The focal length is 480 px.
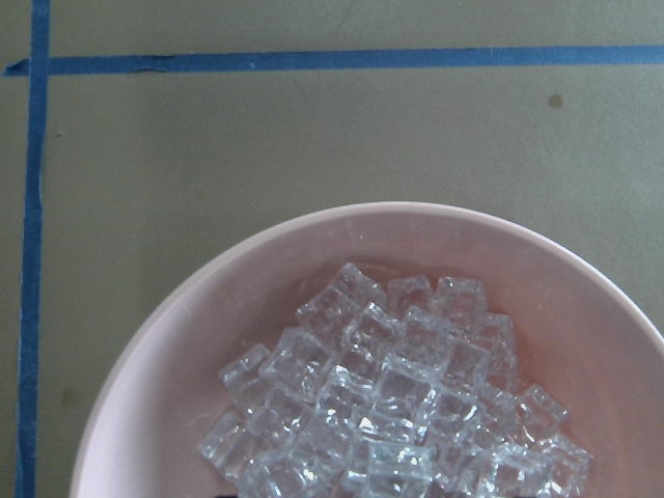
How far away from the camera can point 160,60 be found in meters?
0.259

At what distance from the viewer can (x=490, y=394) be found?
0.205m

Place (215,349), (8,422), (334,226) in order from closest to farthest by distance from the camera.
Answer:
(334,226), (215,349), (8,422)

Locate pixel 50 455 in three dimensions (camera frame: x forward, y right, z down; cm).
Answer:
(24.4, -14.4, 10.6)

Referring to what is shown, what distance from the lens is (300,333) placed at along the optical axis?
20.8cm

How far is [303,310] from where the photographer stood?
21.0cm

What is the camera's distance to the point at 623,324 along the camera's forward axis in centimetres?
15.6

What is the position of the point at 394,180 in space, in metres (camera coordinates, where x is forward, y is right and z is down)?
(0.255, 0.033, -0.036)

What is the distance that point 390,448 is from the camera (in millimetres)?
197

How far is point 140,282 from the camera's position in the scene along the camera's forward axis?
25.1 centimetres

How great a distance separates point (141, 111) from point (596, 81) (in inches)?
9.68

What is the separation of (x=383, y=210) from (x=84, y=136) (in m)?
0.186

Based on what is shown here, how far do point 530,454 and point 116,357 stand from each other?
20.2 centimetres

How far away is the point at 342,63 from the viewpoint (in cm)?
25.9

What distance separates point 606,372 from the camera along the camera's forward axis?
176 mm

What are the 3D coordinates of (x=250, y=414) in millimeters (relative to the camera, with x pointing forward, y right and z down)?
(208, -36, 73)

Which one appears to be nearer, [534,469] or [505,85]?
[534,469]

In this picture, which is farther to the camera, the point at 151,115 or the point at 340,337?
the point at 151,115

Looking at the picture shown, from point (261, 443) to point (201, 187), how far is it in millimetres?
132

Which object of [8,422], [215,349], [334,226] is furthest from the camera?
[8,422]

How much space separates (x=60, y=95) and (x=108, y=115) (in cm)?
2.8

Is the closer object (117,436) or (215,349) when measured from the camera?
(117,436)

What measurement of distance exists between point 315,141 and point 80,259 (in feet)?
0.454
